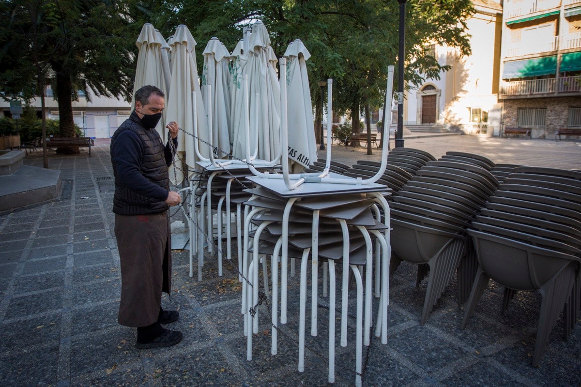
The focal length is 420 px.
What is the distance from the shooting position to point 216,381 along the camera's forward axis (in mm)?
2506

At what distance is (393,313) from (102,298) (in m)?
2.46

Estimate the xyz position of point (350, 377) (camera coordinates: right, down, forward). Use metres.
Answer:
(0.36, 1.10, 2.55)

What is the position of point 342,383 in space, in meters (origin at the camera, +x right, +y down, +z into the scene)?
(0.30, 1.11, 2.49)

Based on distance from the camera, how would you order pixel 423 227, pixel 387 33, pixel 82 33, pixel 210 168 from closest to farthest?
pixel 423 227 < pixel 210 168 < pixel 387 33 < pixel 82 33

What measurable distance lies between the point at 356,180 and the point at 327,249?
0.48 m

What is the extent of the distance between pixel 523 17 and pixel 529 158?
18.2m

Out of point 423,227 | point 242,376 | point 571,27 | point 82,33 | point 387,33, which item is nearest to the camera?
point 242,376

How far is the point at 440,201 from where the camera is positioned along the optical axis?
3.24 meters

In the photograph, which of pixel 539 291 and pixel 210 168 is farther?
pixel 210 168

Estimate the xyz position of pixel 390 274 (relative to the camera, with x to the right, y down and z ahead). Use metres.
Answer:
(0.93, 0.75, 3.92)

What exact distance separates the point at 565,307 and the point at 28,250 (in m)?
5.44

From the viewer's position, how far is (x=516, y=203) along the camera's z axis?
2.82m

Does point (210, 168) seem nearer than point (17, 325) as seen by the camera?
No

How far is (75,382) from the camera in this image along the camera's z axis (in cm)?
252

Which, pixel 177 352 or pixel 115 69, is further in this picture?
pixel 115 69

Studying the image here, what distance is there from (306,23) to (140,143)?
8311mm

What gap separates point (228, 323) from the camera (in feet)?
10.6

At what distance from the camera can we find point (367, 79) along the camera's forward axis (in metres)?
16.2

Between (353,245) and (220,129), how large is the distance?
3196 mm

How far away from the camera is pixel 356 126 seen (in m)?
22.0

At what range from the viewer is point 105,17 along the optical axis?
1426 cm

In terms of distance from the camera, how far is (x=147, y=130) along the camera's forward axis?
2.87m
